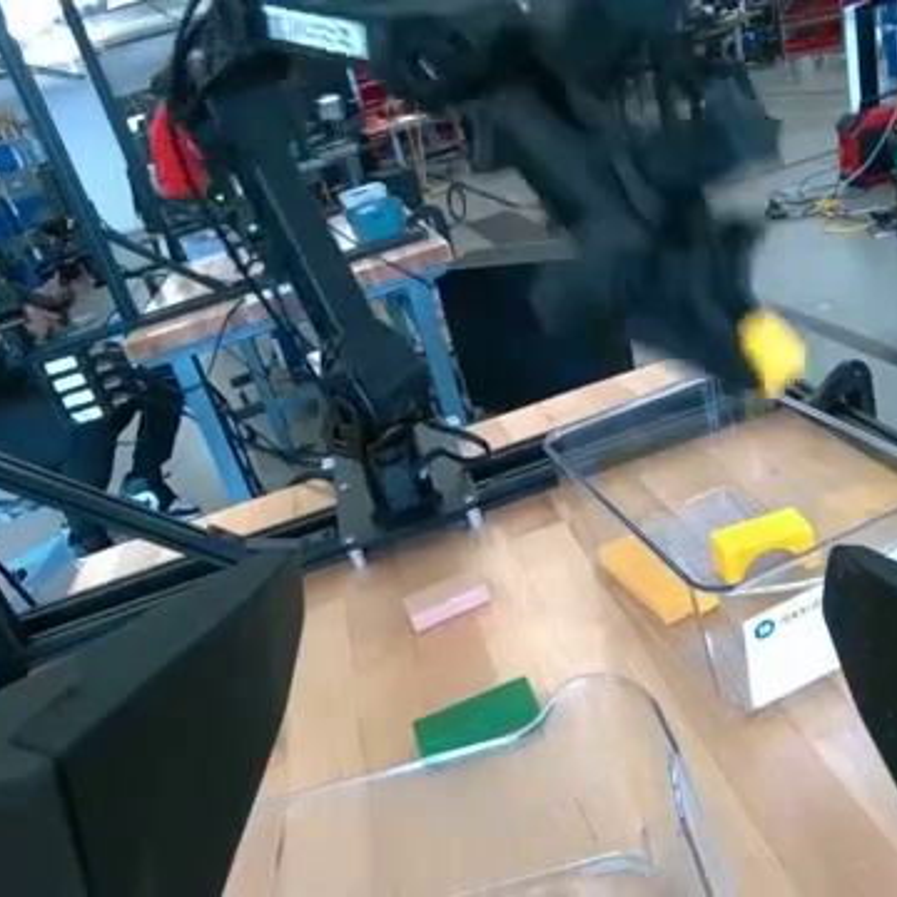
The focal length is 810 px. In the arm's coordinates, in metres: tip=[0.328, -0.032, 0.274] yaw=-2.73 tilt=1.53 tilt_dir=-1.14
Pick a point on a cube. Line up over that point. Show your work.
Cube: pixel (768, 350)
Spot straight below the gripper: below the picture
Gap right in the picture ~ 0.107 m
Gap up in the picture ~ 0.317 m
Picture right, in the arm's axes = (cos(yaw), sin(yaw)) = (cos(-2.73), sin(-2.73)) = (-0.916, -0.400)
Picture up, in the arm's axes = (-sin(yaw), cos(yaw)) = (0.400, -0.916)
Move = gap right * picture right + gap up * picture up = 0.107 * (-0.916, -0.400) + 0.317 * (0.400, -0.916) = (0.029, -0.333) m
Target = tip + move = (0.328, -0.032) + (0.029, -0.333) = (0.357, -0.365) m
Length of the move = sqrt(0.029**2 + (-0.333)**2) = 0.334 m
Lined up before the move (within 0.02 m)? 0.334 >= 0.02, so no
